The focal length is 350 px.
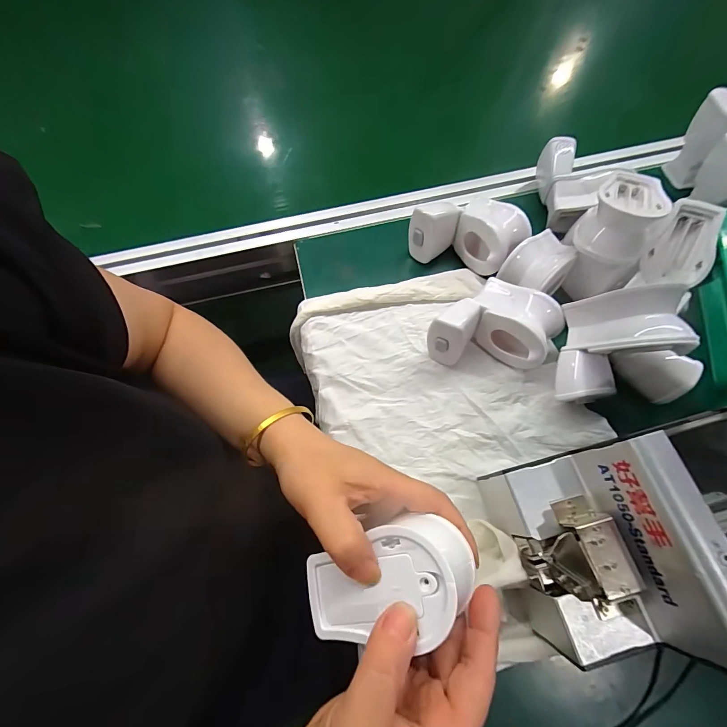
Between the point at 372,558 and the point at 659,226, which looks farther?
the point at 659,226

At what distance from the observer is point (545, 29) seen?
3.240 ft

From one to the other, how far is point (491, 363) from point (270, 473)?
25.3 centimetres

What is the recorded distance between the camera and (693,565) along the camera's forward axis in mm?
194

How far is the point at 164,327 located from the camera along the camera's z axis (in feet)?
1.054

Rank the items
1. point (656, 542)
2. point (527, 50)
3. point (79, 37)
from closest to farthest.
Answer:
1. point (656, 542)
2. point (79, 37)
3. point (527, 50)

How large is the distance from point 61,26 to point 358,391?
114.6 centimetres

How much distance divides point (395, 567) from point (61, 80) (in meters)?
1.294

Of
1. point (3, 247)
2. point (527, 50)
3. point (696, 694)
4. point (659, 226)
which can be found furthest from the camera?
point (527, 50)

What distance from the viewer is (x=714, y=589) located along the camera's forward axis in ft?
0.617

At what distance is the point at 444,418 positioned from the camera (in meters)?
0.362

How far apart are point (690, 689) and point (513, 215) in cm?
44.2

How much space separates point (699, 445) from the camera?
0.844 ft

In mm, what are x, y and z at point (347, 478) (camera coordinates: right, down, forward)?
(-10, 73, 226)

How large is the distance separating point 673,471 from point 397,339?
257 mm

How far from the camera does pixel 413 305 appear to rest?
1.351 feet

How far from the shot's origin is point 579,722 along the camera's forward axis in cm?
27.6

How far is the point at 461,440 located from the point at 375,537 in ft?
0.576

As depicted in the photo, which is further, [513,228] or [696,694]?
[513,228]

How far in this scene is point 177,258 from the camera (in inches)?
17.54

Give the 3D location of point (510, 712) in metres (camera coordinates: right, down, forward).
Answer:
(0.119, 0.282, 0.286)

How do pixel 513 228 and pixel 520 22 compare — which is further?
pixel 520 22

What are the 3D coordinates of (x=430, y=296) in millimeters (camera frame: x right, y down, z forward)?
(78, -78, 411)
